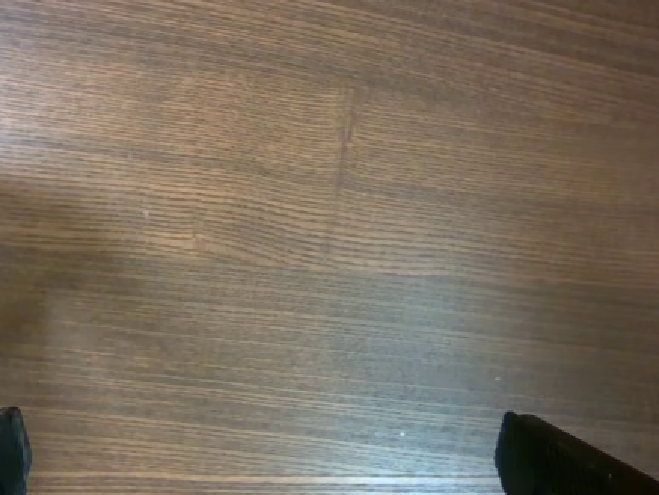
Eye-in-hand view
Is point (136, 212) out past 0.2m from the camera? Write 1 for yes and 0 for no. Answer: 1
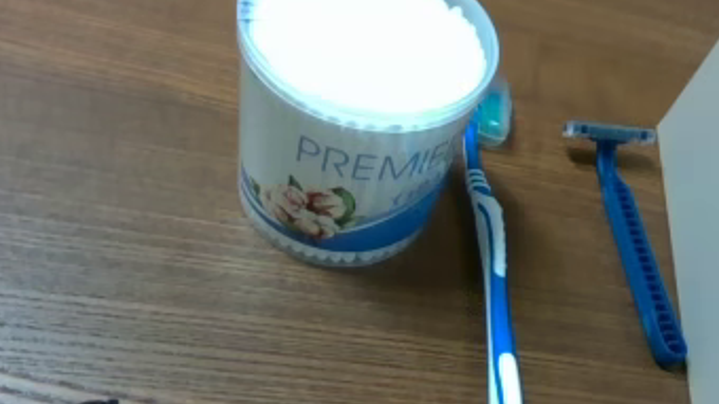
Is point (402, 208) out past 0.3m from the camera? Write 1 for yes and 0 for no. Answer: 0
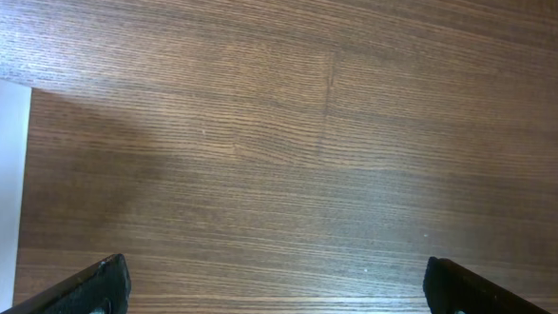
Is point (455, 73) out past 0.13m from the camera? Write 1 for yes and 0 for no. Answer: 1
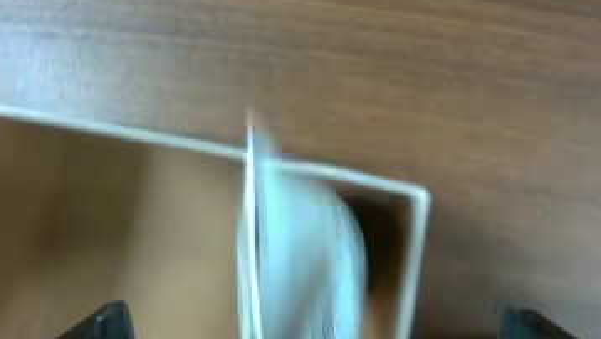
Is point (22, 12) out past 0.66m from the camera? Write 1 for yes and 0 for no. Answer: 0
